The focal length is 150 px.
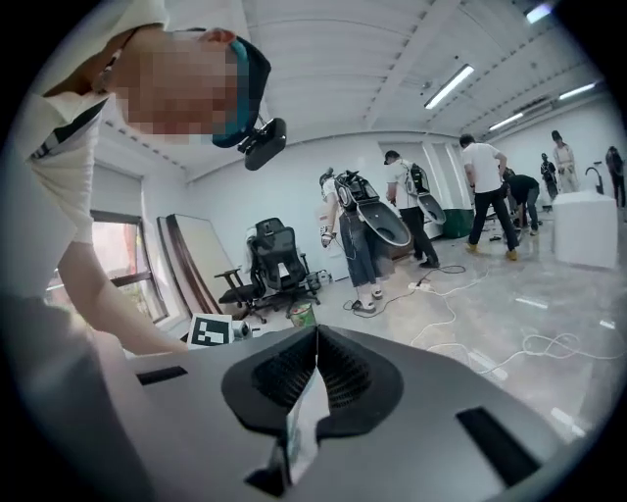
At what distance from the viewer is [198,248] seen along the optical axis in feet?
6.52

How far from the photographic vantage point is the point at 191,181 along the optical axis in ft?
8.28

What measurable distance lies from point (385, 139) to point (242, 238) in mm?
4017

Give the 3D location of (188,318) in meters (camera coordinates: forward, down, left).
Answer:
(1.576, 0.968, 1.781)

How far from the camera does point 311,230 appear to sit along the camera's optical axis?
2883mm

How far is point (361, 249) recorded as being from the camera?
50.77 inches

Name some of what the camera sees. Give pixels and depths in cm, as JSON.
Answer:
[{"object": "office chair", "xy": [279, 259], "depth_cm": 184.9}]

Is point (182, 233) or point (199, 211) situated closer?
point (182, 233)

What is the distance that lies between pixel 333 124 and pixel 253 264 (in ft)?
10.55

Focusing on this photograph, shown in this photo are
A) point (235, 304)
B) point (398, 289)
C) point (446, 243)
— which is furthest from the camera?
point (446, 243)

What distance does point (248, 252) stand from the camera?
1.88 meters

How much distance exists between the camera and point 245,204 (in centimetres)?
272.4

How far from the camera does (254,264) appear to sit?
1905mm

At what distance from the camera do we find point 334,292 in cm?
220.0

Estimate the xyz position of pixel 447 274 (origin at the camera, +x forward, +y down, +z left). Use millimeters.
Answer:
(1480, 313, -1668)

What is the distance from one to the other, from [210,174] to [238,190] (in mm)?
829

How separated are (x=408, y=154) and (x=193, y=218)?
5038 millimetres

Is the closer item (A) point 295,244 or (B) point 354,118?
(A) point 295,244
